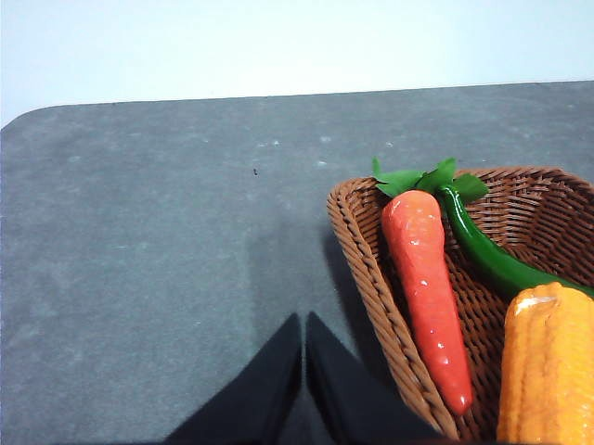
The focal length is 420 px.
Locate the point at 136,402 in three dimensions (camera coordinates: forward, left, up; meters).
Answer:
(0.237, 0.096, -0.101)

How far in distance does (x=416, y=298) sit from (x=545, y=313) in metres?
0.064

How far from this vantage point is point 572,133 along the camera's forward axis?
1.873 feet

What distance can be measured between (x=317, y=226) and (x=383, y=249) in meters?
0.086

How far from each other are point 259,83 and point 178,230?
1.343 ft

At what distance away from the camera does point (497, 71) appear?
0.765 metres

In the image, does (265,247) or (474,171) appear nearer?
(474,171)

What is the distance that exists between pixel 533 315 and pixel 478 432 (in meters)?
0.064

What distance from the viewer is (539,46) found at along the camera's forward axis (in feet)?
2.463

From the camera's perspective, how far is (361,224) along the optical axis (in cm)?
31.4

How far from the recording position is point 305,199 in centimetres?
42.7

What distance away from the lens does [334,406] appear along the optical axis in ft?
0.255

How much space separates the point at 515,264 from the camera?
10.95 inches

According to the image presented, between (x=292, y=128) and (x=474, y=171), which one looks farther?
(x=292, y=128)

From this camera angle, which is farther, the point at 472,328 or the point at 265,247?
the point at 265,247

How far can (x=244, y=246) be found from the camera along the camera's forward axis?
0.360 m

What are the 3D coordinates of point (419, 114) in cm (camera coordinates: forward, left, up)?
(64.1, -16.8, 16.3)
